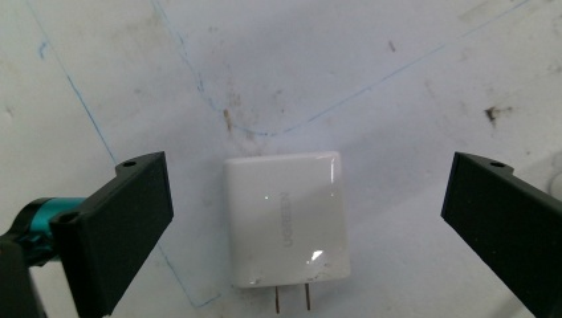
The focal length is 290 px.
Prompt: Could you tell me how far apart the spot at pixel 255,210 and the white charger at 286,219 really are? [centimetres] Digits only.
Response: 1.2

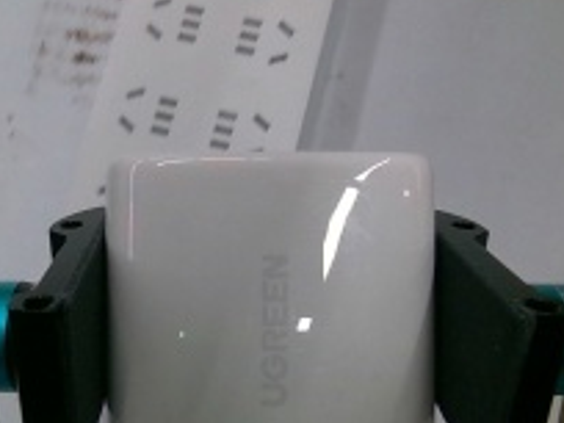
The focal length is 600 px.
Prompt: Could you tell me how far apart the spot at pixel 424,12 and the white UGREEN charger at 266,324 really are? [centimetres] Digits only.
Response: 24.7

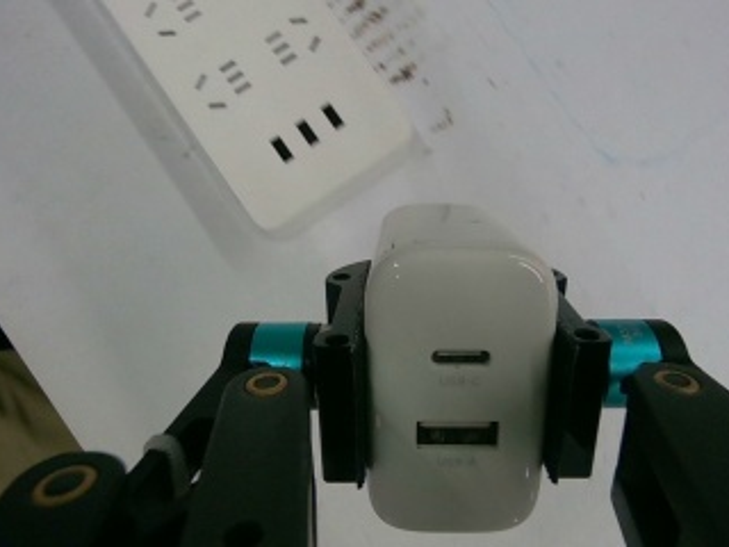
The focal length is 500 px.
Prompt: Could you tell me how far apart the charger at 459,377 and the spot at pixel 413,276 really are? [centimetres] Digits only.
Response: 1.9

